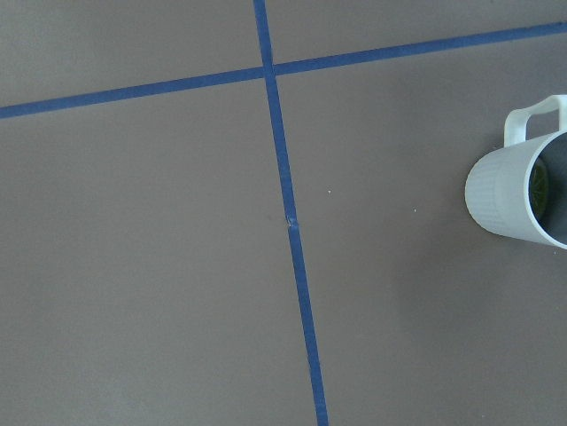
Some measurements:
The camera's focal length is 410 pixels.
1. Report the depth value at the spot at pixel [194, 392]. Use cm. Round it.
37 cm
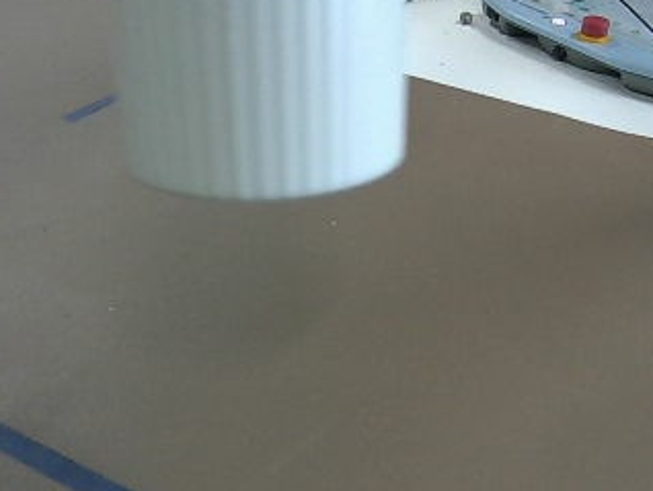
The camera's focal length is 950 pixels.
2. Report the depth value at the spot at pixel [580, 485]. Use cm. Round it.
33 cm
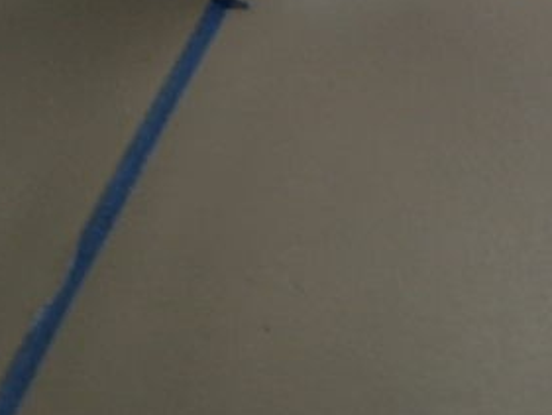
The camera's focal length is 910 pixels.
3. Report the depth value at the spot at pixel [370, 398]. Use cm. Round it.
31 cm
